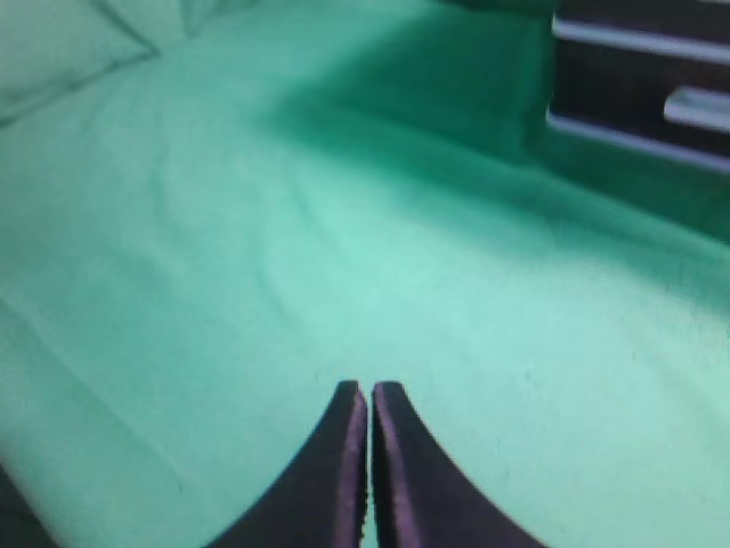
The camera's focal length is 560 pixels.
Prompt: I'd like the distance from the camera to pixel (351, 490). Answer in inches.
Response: roughly 3.1 in

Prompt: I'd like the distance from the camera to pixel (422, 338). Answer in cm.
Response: roughly 35.4 cm

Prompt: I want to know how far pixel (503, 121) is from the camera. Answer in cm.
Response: roughly 50.3 cm

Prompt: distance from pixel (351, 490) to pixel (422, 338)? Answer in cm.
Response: roughly 28.0 cm

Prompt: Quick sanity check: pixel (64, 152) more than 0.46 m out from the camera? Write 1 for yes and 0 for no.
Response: 1

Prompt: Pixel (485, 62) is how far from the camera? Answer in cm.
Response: roughly 58.4 cm

